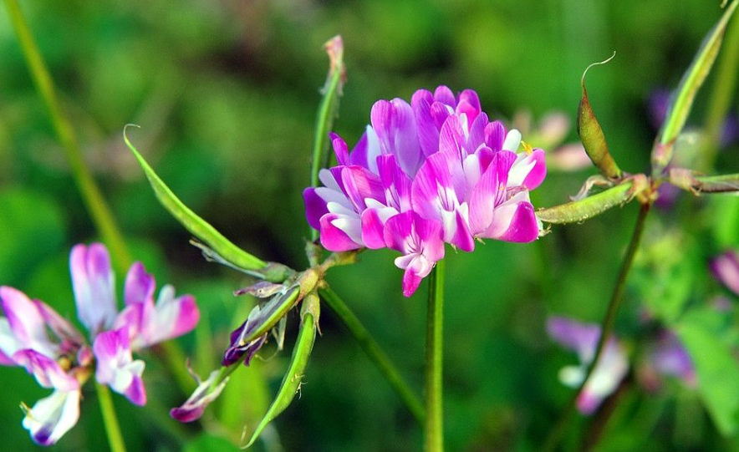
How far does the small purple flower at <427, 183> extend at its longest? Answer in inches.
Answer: 1.0 in
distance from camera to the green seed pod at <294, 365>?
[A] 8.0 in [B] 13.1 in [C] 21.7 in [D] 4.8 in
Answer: D
